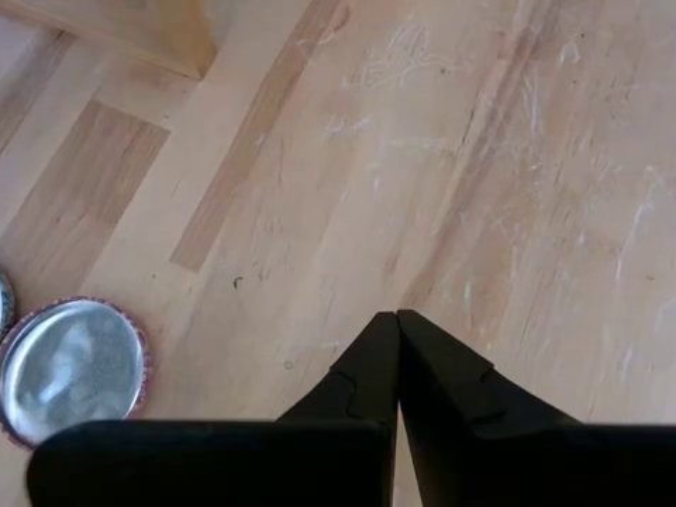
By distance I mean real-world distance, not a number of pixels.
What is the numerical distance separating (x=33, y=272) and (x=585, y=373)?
0.806 ft

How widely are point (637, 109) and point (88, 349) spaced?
284mm

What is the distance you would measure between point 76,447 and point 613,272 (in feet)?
0.748

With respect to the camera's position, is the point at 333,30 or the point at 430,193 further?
the point at 333,30

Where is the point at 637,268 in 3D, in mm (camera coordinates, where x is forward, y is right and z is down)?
(210, 140, 7)

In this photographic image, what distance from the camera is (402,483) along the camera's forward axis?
0.596ft

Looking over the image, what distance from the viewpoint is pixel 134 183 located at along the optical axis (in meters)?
0.212

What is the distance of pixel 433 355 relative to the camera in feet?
0.264

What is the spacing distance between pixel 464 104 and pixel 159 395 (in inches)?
7.68

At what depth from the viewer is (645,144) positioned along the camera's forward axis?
0.226 m

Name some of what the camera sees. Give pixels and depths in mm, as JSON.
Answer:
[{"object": "pale butcher-block tabletop", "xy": [524, 183], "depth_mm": 218}]

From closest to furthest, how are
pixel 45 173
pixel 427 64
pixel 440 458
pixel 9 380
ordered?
pixel 440 458 → pixel 9 380 → pixel 45 173 → pixel 427 64

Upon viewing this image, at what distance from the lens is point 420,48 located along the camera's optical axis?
0.236 m

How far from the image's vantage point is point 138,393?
18.1 cm

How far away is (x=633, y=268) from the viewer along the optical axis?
209 mm

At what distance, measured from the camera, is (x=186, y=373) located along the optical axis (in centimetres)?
19.0

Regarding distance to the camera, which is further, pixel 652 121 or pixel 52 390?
pixel 652 121

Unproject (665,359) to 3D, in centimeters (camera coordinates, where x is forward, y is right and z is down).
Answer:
(19.9, 14.6, 4.7)
